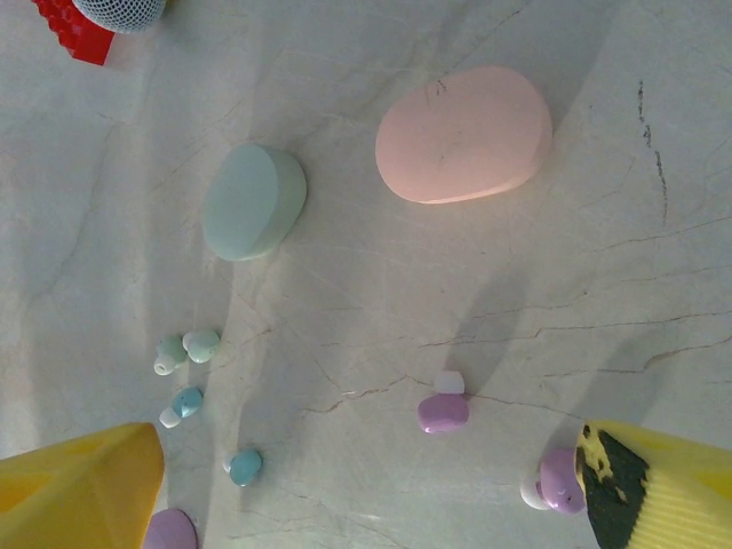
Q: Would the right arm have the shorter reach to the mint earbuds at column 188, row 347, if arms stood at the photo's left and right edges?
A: No
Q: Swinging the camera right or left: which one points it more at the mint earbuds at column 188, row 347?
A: Left
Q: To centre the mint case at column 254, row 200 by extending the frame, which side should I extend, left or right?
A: Left
